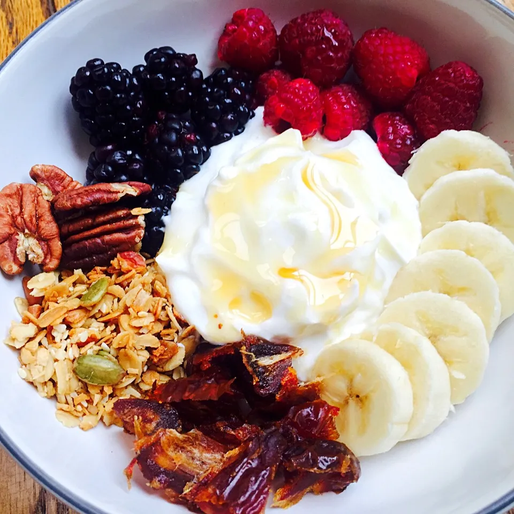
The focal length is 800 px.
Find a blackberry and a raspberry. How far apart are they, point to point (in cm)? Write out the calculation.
Blackberry: at (109, 103), depth: about 20.8 cm
Raspberry: at (388, 65), depth: about 21.6 cm
Difference in the image plane: about 7.5 cm
Depth difference = 21.6 - 20.8 = 0.8 cm
Total distance = sqrt(difference in the image plane^2 + depth difference^2) = sqrt(7.5^2 + 0.8^2) = 7.5 cm
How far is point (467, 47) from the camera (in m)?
0.22
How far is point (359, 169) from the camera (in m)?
0.21
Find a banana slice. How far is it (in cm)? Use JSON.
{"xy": [366, 394], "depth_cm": 19.1}
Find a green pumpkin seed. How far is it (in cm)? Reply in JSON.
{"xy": [98, 370], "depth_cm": 19.5}
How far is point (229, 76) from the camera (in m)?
0.22
